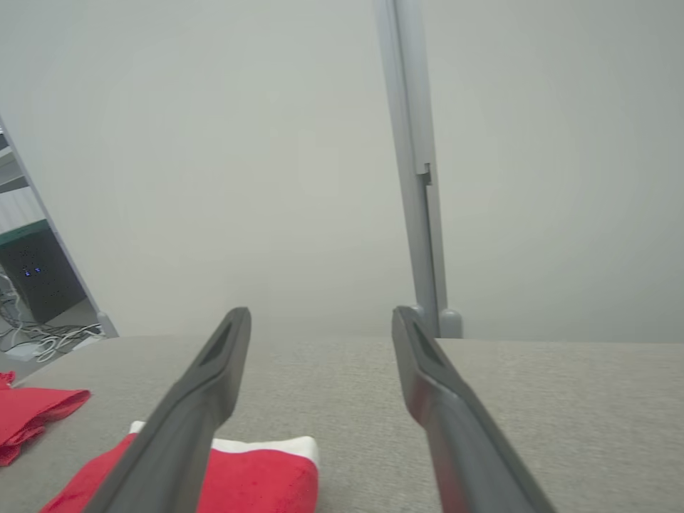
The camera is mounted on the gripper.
Estimate depth: the surface at <251, 89>. [cm]
roughly 63.1 centimetres
Estimate depth: the surface at <353, 61>. [cm]
roughly 56.6 centimetres
Estimate depth: the surface at <458, 289>. [cm]
roughly 63.8 centimetres
